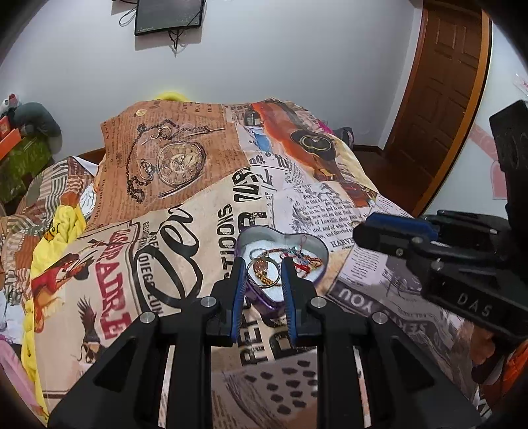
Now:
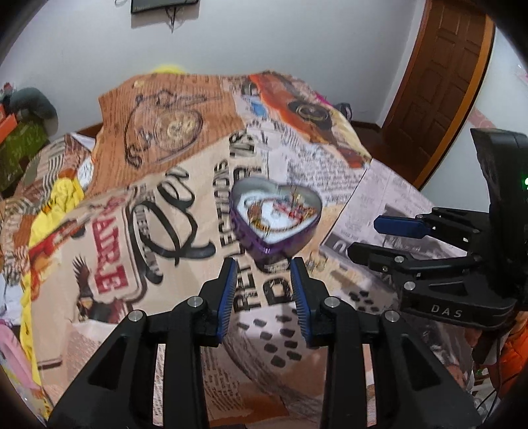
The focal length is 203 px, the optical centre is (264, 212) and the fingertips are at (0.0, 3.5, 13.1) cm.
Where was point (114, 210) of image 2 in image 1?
[117, 252]
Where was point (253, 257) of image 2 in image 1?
[259, 311]
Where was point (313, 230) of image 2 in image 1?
[319, 281]
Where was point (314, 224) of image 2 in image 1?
[320, 276]
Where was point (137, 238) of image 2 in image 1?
[142, 286]
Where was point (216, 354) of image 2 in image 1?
[225, 402]
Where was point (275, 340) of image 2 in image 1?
[280, 390]
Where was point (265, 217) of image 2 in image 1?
[271, 270]
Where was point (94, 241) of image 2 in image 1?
[98, 285]
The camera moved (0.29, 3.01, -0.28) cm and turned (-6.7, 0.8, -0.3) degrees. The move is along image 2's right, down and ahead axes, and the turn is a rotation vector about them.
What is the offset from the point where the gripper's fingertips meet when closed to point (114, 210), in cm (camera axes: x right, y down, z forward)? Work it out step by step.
Same point in image 1: (117, 252)
Lens distortion: too large to triangulate
Depth ≈ 20.4 cm
Right of the camera ≈ -18.9 cm
Down from the camera ≈ -0.3 cm
Offset = (right, down, depth) − fingertips = (-18.9, -0.3, 20.4) − (0.0, 3.5, 13.1) = (-18.9, -3.8, 7.3) cm
Between the fingers? no
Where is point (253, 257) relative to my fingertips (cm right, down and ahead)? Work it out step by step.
Same point in image 1: (259, 311)
Lens distortion: too large to triangulate
Depth ≈ 19.3 cm
Right of the camera = (x − centre x) × depth ÷ focal length = (253 − 264) × 19.3 ÷ 203 = -1.0 cm
Down from the camera = (y − centre y) × depth ÷ focal length = (257 − 212) × 19.3 ÷ 203 = 4.3 cm
Offset = (right, down, depth) − fingertips = (-1.0, 4.3, 19.3) − (0.0, 3.5, 13.1) = (-1.0, 0.8, 6.2) cm
Between the fingers? no
